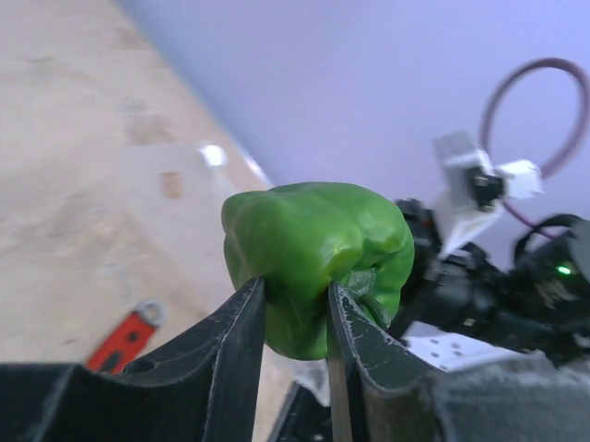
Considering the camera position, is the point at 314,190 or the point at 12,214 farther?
the point at 12,214

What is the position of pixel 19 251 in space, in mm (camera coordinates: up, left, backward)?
(-31, 272, -405)

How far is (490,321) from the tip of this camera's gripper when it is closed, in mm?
197

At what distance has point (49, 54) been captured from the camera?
0.543 m

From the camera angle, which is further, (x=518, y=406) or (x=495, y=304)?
(x=495, y=304)

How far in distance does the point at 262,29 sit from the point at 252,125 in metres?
0.170

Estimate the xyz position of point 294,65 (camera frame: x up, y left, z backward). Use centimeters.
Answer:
(26.8, 0.0, -68.8)

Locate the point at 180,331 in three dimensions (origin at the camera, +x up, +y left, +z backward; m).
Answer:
(-0.133, 0.138, -0.488)

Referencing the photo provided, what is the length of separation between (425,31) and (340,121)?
0.195 meters

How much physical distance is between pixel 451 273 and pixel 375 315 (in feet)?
0.452

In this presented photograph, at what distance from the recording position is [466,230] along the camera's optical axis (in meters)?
0.253

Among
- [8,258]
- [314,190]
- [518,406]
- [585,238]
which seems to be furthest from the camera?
[8,258]

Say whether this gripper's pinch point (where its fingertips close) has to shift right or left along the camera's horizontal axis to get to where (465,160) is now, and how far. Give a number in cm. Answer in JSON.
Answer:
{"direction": "right", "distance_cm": 10.2}

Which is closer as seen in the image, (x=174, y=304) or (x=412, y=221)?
(x=412, y=221)

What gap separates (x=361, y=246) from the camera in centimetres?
14.6

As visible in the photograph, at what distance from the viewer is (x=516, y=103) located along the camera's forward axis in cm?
59.3

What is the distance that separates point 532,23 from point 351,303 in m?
0.612

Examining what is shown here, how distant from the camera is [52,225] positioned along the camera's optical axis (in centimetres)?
44.0

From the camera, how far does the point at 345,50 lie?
0.646 metres

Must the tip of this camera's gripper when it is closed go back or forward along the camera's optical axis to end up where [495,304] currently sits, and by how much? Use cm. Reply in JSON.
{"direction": "forward", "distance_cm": 12.7}

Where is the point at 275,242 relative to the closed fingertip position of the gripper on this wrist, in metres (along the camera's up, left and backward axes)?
(0.017, 0.007, 0.007)

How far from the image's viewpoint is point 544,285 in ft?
0.797

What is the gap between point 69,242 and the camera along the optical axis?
1.453 feet

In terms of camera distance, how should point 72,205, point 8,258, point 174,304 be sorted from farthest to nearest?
point 174,304
point 72,205
point 8,258

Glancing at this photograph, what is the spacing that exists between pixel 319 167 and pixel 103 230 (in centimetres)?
40.8

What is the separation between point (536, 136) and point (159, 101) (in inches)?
23.93

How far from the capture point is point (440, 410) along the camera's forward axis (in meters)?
0.031
